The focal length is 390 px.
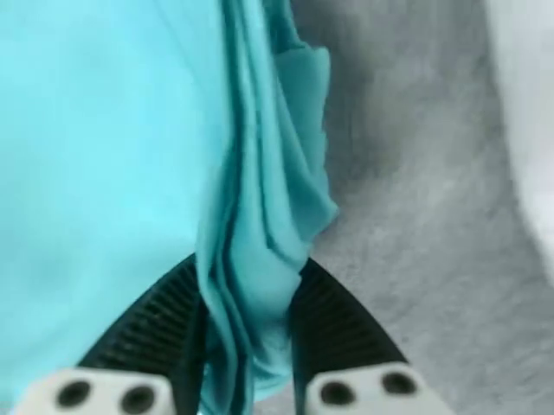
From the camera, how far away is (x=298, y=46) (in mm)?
108

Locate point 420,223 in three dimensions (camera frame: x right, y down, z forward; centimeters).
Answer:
(5.3, 0.7, 14.0)

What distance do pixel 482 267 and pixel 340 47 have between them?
3.77 inches

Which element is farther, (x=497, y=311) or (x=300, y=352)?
(x=497, y=311)

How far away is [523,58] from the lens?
109 mm

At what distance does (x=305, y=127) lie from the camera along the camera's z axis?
11.5 cm

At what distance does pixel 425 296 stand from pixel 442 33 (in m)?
0.096

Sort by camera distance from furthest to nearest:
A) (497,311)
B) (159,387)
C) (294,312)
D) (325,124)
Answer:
(497,311) > (325,124) > (294,312) > (159,387)

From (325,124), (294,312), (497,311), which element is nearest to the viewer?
(294,312)

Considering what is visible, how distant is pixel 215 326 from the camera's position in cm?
10.8

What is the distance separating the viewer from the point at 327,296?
0.107 metres

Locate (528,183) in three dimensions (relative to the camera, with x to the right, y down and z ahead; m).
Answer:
(0.083, -0.006, 0.128)

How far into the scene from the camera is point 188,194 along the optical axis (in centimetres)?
13.2

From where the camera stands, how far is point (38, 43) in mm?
116

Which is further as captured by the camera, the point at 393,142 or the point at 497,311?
the point at 497,311

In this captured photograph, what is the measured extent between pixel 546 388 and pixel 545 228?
87 mm

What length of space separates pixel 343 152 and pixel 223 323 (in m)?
0.066

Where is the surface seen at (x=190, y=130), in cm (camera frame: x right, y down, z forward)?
(-2.5, -2.2, 12.2)

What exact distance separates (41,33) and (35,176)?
4.8cm

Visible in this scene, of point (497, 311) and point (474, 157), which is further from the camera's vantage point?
point (497, 311)

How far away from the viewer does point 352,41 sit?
11.5 centimetres

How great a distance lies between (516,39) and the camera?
0.108 m

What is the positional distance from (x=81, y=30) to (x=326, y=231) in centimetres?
10.0
